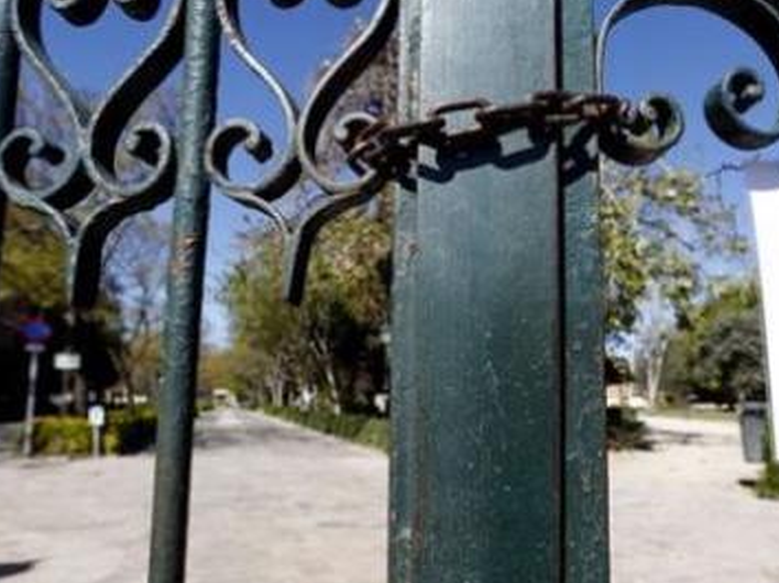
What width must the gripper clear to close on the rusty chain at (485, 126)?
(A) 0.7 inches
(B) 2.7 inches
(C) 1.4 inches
C
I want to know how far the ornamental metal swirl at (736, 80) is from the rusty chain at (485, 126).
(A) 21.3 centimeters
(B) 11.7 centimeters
A
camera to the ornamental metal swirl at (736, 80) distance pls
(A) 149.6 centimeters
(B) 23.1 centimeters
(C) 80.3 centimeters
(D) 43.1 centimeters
C
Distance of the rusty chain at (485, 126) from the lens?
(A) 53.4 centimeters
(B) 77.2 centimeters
B
